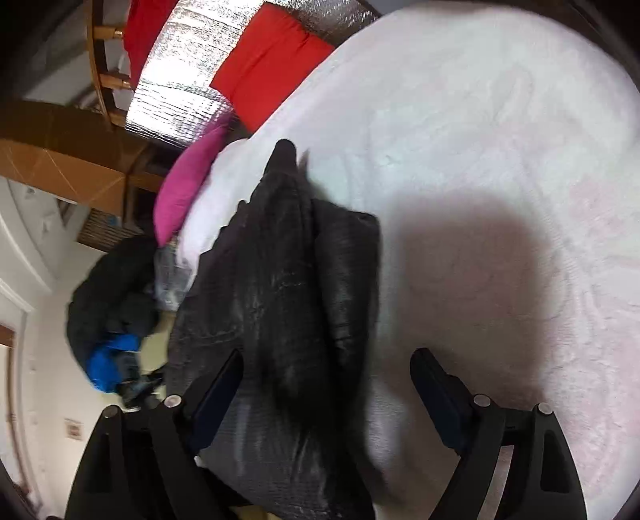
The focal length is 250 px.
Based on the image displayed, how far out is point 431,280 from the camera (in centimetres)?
11.9

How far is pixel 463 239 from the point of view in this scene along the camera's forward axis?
10.9 cm

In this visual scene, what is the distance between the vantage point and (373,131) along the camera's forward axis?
0.599 ft

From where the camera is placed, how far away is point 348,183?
0.629 ft

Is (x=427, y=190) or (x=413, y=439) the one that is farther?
(x=427, y=190)

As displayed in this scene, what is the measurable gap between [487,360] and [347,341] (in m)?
0.07

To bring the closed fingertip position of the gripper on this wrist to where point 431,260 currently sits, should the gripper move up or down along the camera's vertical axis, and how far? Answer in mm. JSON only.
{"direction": "up", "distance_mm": 48}

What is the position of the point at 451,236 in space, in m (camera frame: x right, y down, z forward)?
(0.066, -0.023, 0.114)

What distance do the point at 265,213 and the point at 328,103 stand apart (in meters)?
0.21

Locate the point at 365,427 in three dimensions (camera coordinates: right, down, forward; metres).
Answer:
(0.024, 0.085, 0.125)

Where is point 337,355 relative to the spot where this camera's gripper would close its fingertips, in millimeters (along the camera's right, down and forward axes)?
(7, 5, 3)

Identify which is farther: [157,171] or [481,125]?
[157,171]

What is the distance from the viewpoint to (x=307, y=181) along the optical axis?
0.812 feet

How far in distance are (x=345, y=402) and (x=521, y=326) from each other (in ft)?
0.34

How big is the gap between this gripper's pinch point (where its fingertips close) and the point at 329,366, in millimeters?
11

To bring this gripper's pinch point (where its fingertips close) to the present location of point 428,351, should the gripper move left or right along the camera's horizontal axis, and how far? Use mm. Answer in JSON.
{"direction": "right", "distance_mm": 45}

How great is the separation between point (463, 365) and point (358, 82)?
0.31 m

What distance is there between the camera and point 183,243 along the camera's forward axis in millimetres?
819

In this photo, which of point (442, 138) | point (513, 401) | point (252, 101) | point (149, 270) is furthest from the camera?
point (149, 270)

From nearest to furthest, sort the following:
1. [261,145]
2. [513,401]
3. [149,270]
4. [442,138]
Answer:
[513,401] < [442,138] < [261,145] < [149,270]

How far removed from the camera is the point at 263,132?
1.675 feet

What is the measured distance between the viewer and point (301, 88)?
16.70 inches

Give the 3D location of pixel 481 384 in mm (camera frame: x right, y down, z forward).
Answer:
(69, 46, 86)

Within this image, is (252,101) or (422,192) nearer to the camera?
(422,192)

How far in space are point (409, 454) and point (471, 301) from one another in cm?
8.4

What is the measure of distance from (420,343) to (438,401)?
0.04 meters

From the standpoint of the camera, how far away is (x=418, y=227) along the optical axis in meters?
0.13
